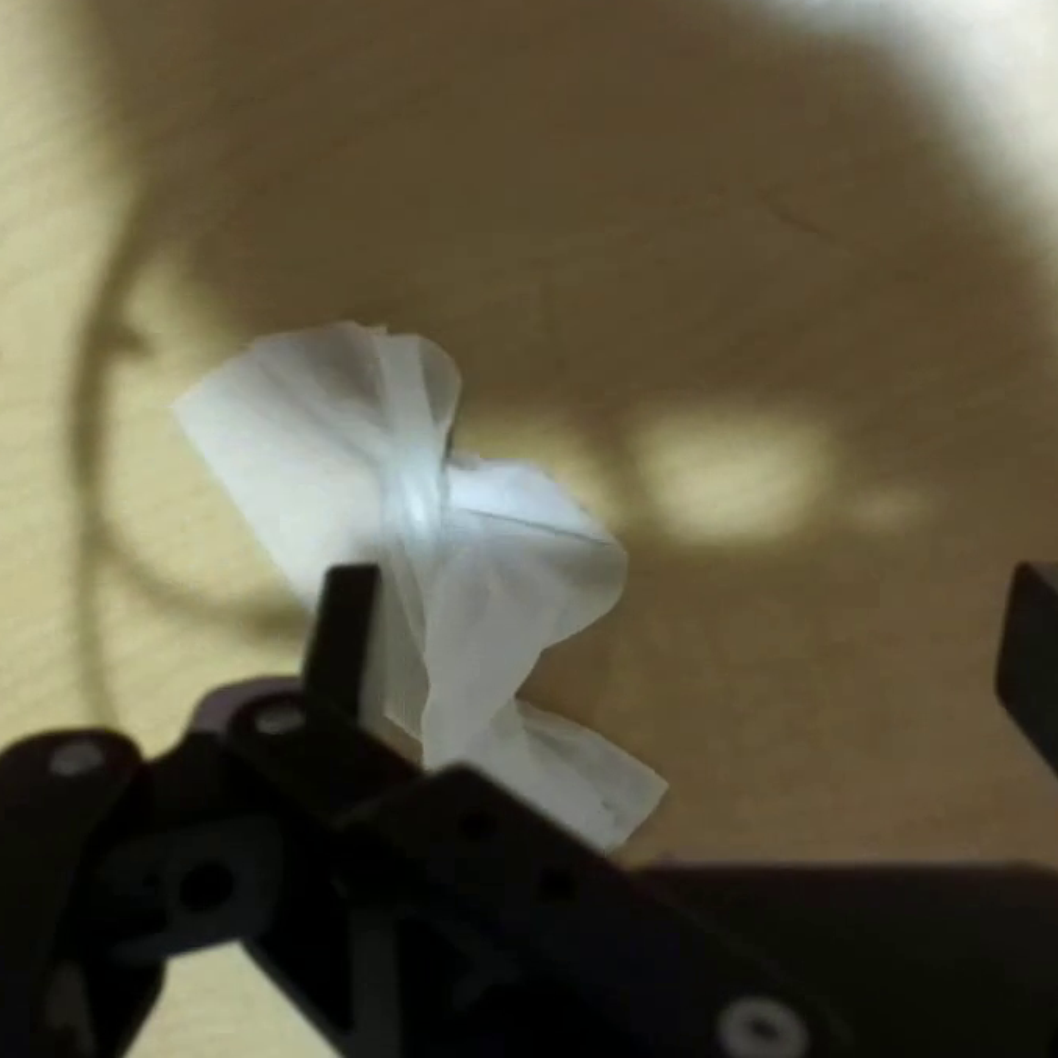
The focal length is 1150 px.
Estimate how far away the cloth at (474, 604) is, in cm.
30.6
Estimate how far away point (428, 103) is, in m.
0.285
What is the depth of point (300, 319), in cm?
30.0
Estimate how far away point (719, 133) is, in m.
0.275
